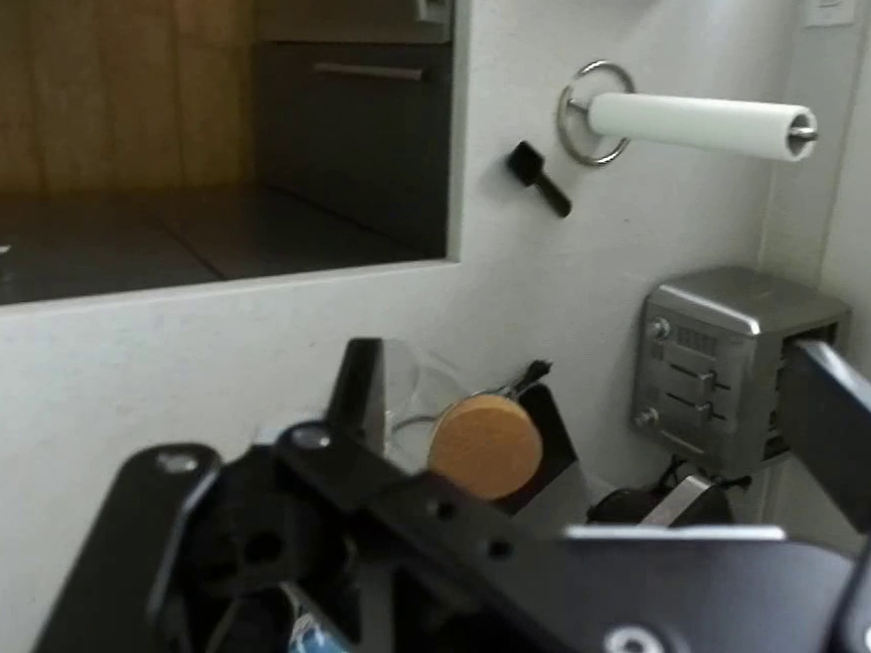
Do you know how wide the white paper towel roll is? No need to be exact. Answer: roughly 5 cm
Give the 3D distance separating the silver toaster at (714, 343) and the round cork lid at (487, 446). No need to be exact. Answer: roughly 45 cm
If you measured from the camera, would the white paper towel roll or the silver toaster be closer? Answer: the white paper towel roll
